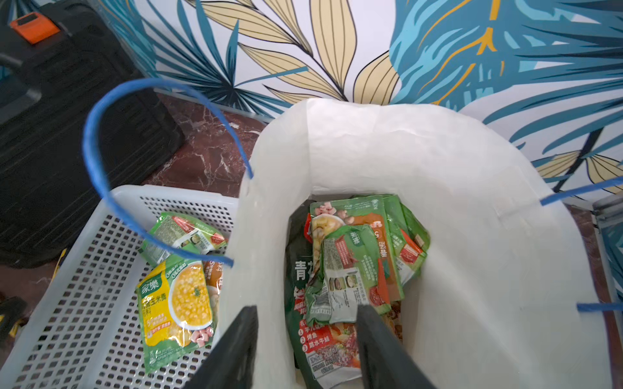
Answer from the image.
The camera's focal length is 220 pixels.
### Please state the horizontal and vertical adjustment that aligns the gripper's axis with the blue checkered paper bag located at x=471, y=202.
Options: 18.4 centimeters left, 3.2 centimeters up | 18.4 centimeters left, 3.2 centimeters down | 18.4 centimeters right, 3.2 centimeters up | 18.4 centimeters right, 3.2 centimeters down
18.4 centimeters right, 3.2 centimeters down

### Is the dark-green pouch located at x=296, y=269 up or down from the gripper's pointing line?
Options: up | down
down

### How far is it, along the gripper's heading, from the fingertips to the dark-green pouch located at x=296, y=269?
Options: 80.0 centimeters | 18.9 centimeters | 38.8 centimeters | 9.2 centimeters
18.9 centimeters

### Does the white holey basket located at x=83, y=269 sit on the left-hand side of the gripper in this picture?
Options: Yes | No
Yes

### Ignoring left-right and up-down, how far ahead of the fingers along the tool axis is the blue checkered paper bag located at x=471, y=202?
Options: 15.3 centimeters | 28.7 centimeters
15.3 centimeters

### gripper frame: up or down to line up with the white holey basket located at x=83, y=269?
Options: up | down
down

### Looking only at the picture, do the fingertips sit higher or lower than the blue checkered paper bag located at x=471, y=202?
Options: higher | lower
lower

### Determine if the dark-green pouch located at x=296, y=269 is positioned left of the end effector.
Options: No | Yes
Yes

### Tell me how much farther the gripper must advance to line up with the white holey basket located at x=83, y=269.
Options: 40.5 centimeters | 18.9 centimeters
18.9 centimeters

